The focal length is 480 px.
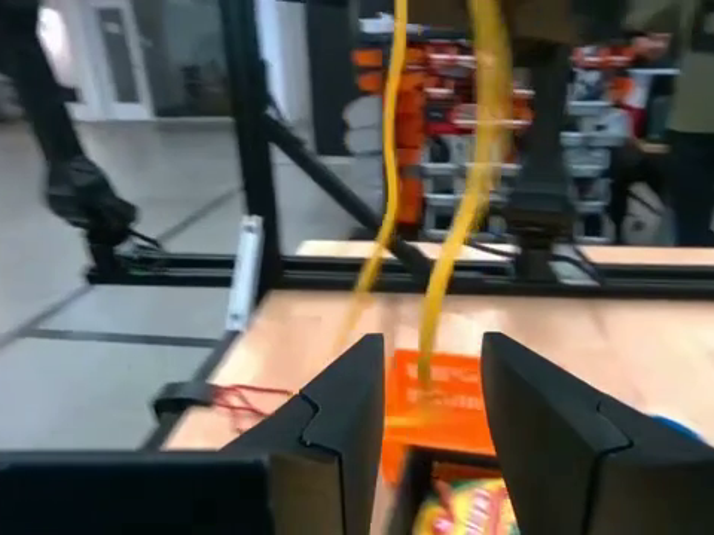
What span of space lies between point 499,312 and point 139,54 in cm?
548.5

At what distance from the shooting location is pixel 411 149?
2446 millimetres

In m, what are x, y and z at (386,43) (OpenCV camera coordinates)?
(0.148, -1.118, 2.388)

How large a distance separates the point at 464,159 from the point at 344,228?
3.403 feet

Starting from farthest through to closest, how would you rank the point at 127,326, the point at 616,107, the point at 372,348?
1. the point at 127,326
2. the point at 616,107
3. the point at 372,348

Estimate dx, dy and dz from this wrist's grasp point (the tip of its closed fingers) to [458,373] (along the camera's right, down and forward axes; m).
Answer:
(0.074, 0.075, 0.312)

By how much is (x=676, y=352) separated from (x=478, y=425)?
0.844 ft

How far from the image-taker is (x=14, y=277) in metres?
2.767

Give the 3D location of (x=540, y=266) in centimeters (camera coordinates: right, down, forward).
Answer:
(24.5, -0.1, 62.5)

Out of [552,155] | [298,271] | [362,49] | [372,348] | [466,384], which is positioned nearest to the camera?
[372,348]

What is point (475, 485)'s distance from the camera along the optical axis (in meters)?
0.303

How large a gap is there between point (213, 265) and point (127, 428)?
1180 millimetres

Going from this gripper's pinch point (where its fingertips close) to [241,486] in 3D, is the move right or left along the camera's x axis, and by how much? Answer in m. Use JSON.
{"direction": "left", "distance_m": 0.025}

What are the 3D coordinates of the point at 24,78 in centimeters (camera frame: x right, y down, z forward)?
(-39.7, -22.7, 59.5)

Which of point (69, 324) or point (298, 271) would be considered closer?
point (298, 271)

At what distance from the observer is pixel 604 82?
6.300 ft

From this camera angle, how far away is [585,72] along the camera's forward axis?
6.284 feet

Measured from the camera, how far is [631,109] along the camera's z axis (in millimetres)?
1951

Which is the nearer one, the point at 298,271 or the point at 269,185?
the point at 269,185

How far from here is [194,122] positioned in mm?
5509

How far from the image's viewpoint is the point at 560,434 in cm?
6.6

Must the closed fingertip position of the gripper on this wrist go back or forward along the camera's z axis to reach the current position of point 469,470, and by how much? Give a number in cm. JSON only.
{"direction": "forward", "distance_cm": 20.9}

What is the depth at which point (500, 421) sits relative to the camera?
90mm

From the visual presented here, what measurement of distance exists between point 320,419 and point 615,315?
1.980 ft

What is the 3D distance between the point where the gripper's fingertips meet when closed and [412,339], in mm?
448

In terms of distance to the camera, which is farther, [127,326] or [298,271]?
[127,326]

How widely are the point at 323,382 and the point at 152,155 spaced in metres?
5.479
